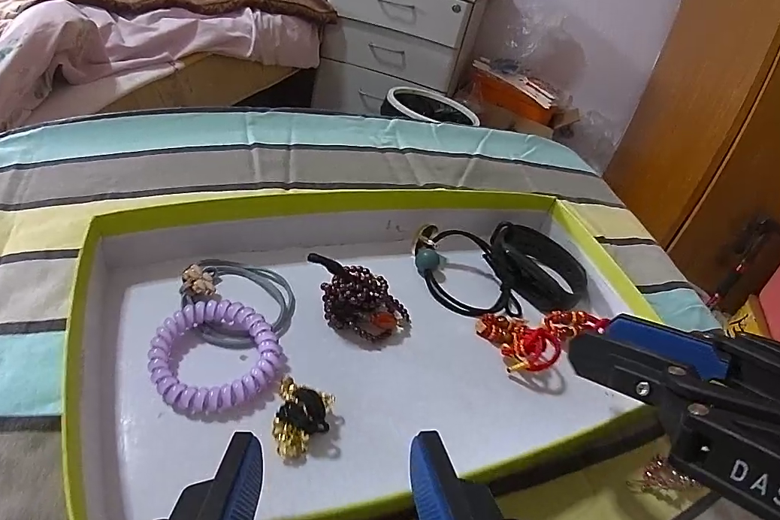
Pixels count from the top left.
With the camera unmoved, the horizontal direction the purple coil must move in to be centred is right.
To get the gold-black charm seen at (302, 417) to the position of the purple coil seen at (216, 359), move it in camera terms 3.9 cm to the left, 1.9 cm up and 2.5 cm forward.
